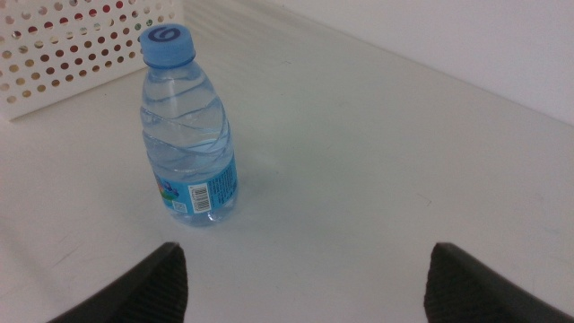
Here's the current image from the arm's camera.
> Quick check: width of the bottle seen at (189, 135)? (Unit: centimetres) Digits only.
6.0
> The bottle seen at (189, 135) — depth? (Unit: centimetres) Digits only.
28.2
